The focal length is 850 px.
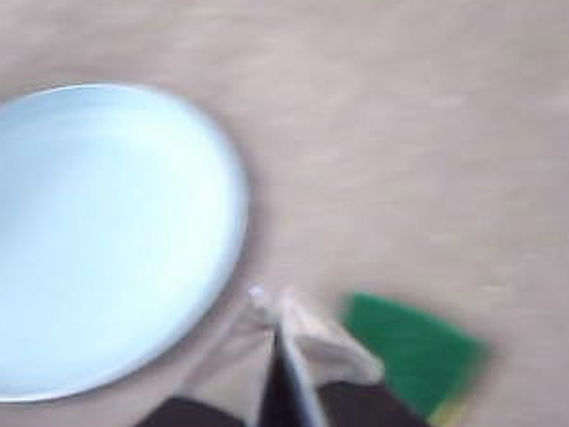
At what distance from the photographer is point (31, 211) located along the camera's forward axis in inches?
19.25

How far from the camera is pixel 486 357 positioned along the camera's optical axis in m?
0.420

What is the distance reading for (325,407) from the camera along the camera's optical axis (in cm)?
9.5

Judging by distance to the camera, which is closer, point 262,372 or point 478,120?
point 262,372

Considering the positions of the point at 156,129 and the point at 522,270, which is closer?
the point at 522,270

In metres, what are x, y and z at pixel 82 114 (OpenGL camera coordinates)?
(-0.122, 0.060, -0.514)

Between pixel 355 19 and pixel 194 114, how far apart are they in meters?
0.137

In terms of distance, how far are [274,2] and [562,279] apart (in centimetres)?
26.5

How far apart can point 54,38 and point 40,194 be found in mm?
133

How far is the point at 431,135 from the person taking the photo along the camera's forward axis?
495mm

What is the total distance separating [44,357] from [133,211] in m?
0.093

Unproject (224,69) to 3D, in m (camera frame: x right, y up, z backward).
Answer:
(-0.038, 0.092, -0.542)

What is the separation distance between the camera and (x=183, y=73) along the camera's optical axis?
0.543 metres

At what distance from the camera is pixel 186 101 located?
1.738 feet

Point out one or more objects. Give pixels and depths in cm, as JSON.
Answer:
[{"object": "sponge", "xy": [416, 350], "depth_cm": 38.8}, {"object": "plate", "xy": [54, 240], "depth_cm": 47.7}]

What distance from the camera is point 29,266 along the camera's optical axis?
46.9cm

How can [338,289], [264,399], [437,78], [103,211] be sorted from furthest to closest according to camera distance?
[437,78] → [103,211] → [338,289] → [264,399]

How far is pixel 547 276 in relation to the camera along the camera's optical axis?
0.439 metres
